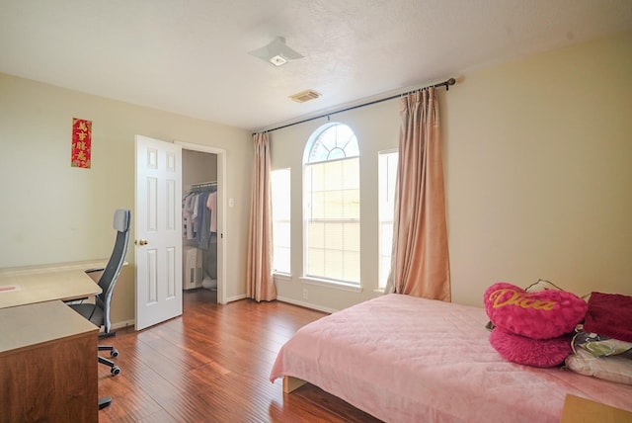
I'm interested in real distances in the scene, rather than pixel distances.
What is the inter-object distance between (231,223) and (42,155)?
221 cm

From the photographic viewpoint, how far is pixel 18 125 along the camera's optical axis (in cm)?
276

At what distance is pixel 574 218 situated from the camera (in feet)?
7.49

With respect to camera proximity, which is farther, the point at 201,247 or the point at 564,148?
the point at 201,247

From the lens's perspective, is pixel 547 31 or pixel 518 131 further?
pixel 518 131

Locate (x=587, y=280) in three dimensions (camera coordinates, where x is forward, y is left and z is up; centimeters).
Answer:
(224, -203, -51)

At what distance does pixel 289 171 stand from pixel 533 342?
335cm

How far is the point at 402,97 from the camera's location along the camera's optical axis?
10.0ft

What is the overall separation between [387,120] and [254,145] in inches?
86.9

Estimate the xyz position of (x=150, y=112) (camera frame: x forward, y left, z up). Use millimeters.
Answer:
(3629, 2007, 1204)

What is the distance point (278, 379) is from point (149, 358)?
4.02ft

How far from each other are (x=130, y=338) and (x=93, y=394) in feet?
6.63

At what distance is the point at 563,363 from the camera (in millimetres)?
1588

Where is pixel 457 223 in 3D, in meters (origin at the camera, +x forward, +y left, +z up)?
(2.83, -1.34, -0.12)

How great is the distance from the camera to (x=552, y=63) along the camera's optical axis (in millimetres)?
2363

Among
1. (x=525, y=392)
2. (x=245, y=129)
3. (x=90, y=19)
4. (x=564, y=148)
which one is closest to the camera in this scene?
(x=525, y=392)

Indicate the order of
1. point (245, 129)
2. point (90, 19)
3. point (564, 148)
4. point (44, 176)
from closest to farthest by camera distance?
point (90, 19) < point (564, 148) < point (44, 176) < point (245, 129)

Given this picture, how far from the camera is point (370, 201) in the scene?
11.2 ft

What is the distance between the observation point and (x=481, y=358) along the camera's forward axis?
168cm

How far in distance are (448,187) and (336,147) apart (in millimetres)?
1531

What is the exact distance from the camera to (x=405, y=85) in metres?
3.05

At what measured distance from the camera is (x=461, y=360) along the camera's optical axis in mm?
1660

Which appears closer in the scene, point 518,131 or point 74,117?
point 518,131
